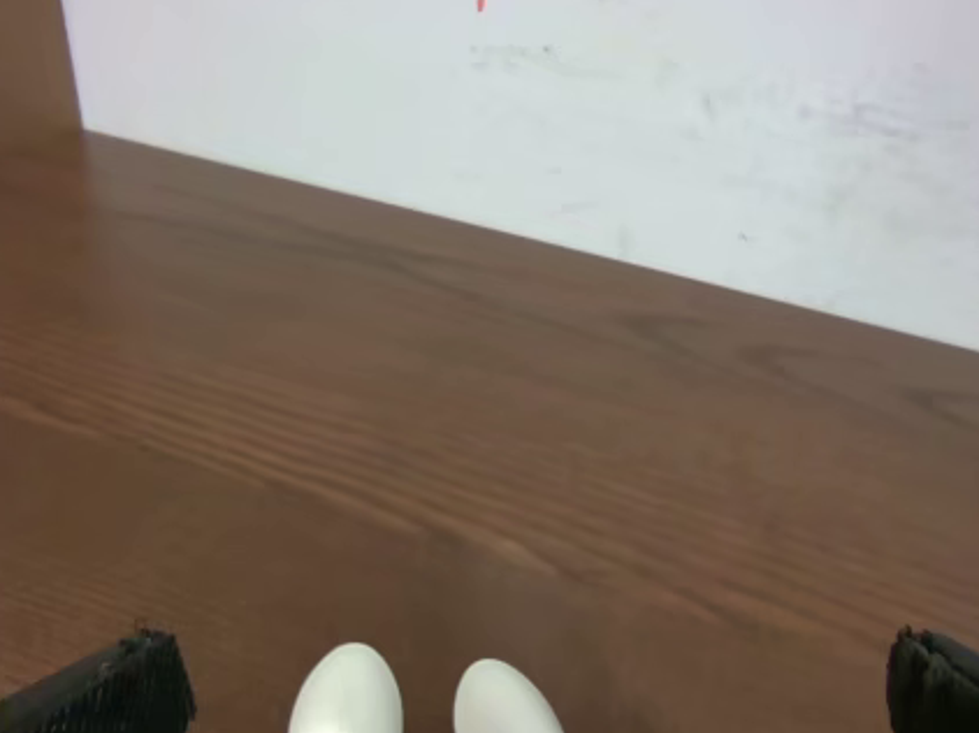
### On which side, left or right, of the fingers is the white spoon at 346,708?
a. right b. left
b

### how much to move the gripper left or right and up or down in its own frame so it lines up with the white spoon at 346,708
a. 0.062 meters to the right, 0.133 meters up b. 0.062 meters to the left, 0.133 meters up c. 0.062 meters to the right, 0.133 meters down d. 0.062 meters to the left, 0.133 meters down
d

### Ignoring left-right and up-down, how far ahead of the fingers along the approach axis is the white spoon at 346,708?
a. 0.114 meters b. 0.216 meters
a

